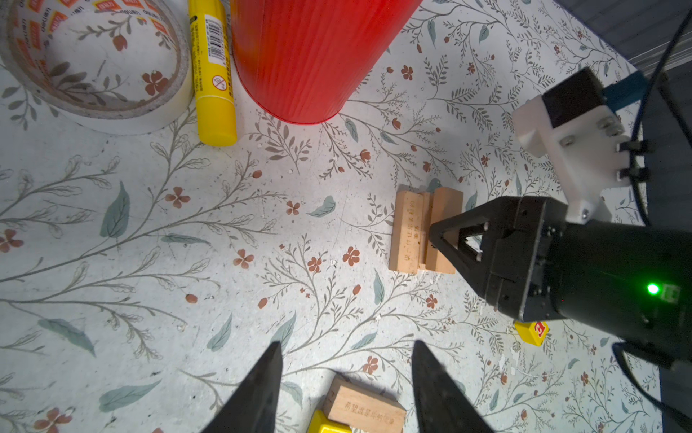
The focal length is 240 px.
viewer distance to the loose tan plank located at (365, 410) (millimeters): 209
depth of the point at (57, 114) (millimeters): 155
farther from lens, the point at (270, 340) or the point at (577, 256): point at (270, 340)
the point at (287, 125) z distance from camera (millimeters): 215
depth of the point at (273, 32) (millimeters): 139
the point at (581, 347) camera depth (millimeters): 365
